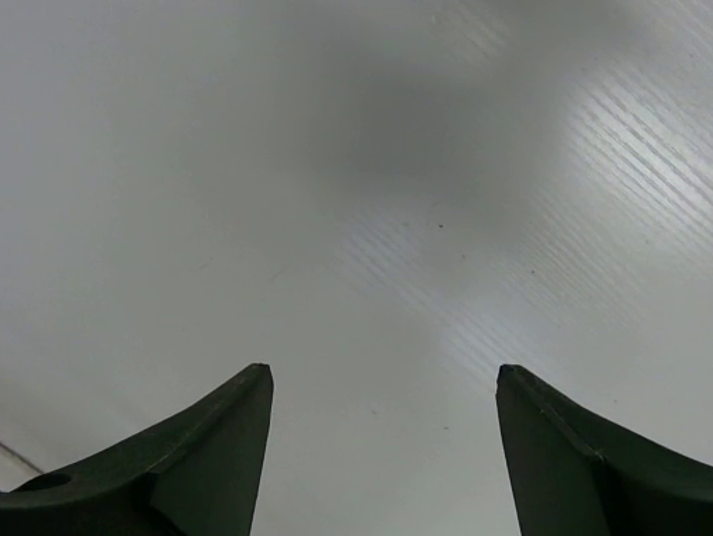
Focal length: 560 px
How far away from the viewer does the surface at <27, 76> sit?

28.1 cm

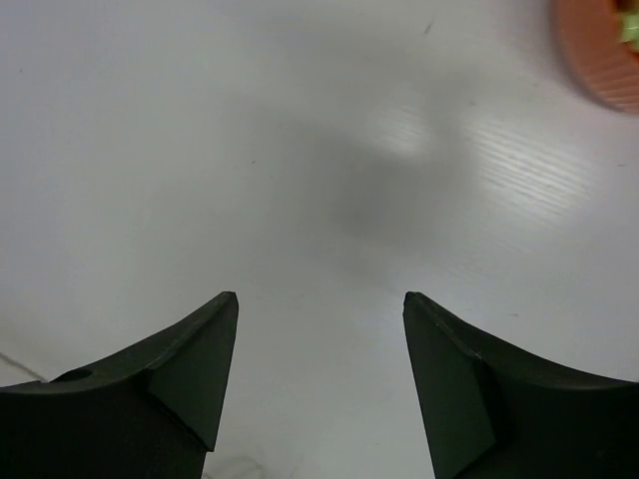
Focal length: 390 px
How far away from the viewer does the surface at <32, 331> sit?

43.8 cm

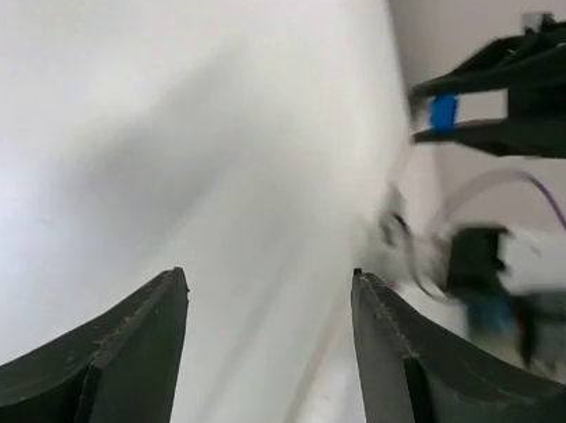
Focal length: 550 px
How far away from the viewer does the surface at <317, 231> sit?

57.1 cm

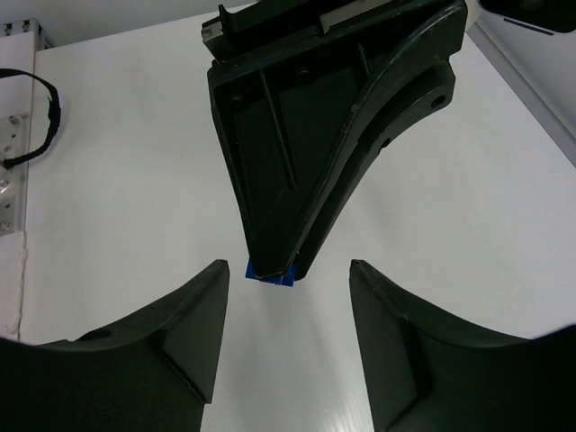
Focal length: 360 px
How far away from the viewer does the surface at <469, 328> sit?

8.0 cm

